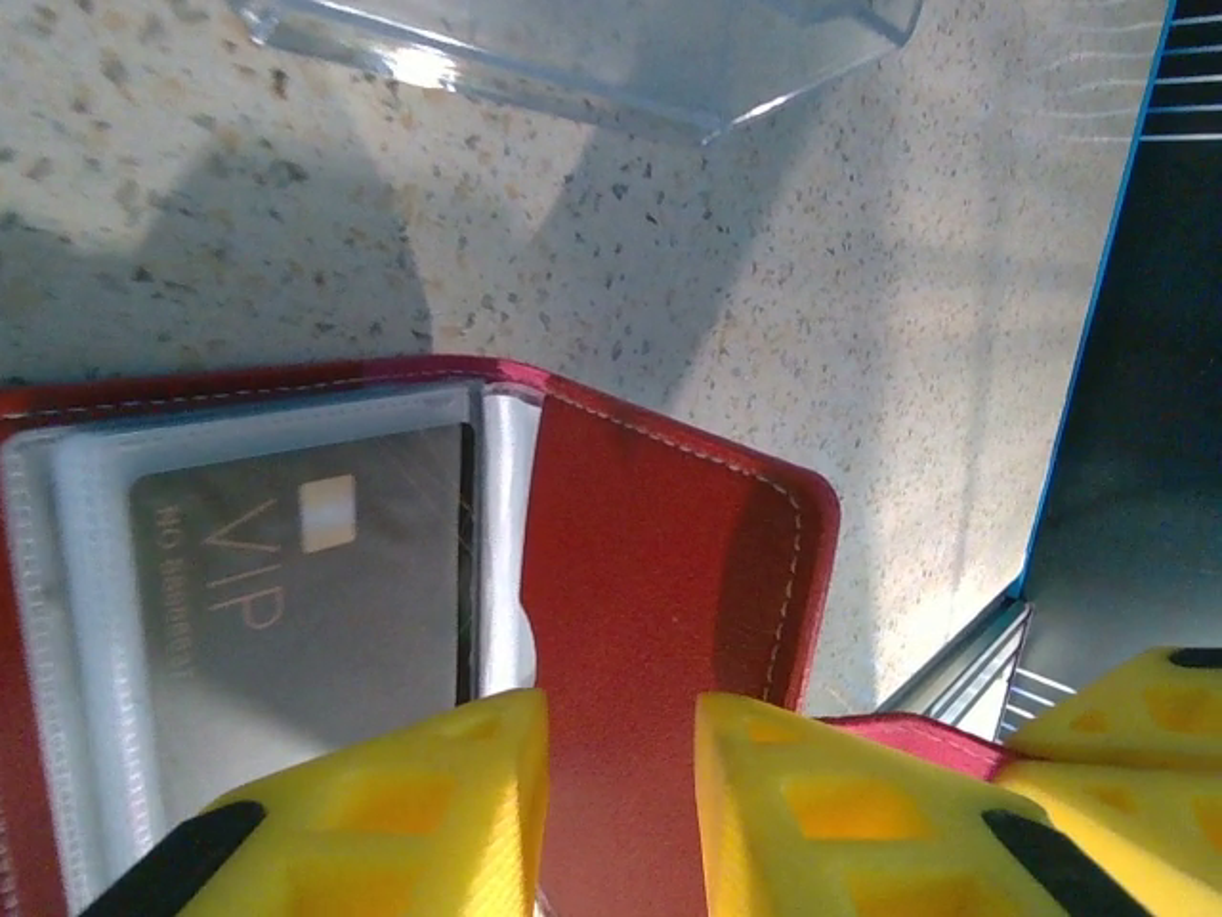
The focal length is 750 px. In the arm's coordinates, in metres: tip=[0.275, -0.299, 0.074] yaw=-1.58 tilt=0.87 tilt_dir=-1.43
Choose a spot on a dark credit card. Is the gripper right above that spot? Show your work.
Dark credit card: pixel (287, 612)
Going straight down, the gripper lands at: (398, 596)
Gap right in the image ≈ -0.018 m
Gap up in the image ≈ 0.005 m (measured parallel to the ground, though from here the point appears below the landing spot)
Image right, in the arm's axes = (cos(yaw), sin(yaw)) = (cos(-1.58), sin(-1.58)) = (-0.009, -1.000)
Image up, in the arm's axes = (-sin(yaw), cos(yaw)) = (1.000, -0.009)
Move = gap right × image right + gap up × image up = -0.018 × (-0.009, -1.000) + 0.005 × (1.000, -0.009) = (0.005, 0.018) m
Target = tip + move = (0.275, -0.299) + (0.005, 0.018) = (0.280, -0.281) m
Length of the move = √(0.005² + 0.018²) = 0.019 m
Lined up (within 0.02 m)? 0.019 < 0.02, so yes
